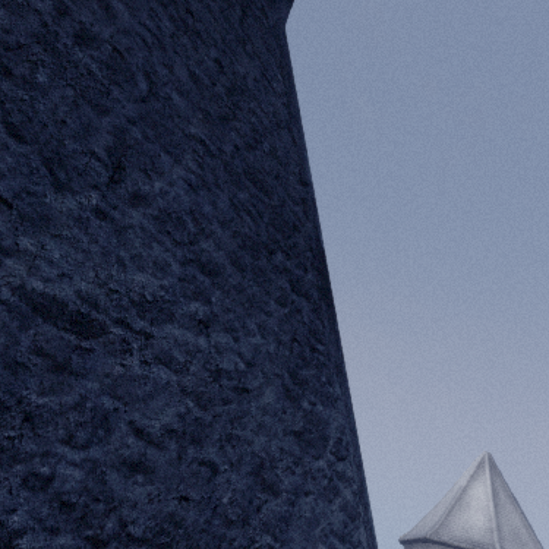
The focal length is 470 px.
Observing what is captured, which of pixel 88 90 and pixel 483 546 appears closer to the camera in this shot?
pixel 88 90

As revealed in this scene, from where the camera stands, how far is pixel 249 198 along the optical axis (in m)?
3.62

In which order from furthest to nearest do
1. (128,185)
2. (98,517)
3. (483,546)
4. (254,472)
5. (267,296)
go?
1. (483,546)
2. (267,296)
3. (254,472)
4. (128,185)
5. (98,517)

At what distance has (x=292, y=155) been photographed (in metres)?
4.09

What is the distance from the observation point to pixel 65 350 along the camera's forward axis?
2.50 metres

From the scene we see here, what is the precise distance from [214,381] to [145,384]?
0.52m

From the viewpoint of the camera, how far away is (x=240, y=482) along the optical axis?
331cm

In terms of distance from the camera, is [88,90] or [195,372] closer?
[88,90]

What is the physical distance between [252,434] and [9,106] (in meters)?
2.48

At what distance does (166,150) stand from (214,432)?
1.85 metres

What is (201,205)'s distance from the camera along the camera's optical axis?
3247mm

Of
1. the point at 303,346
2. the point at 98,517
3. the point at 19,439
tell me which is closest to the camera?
the point at 19,439

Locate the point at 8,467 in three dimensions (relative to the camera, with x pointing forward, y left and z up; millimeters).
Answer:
(2273, 1159, -846)

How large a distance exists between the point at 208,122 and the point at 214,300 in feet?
4.16

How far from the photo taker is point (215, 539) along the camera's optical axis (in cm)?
311

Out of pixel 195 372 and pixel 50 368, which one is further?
pixel 195 372

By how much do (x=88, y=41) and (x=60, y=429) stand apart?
81.5 inches

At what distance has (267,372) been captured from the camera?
3.60 meters

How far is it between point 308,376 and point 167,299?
1542mm

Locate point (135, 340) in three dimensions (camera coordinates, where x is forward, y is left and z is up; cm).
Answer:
(279, 77, -36)

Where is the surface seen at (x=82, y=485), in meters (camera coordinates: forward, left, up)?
(2.51, 0.93, -1.04)

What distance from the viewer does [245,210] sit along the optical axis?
3.57 m

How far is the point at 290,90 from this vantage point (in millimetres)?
4192
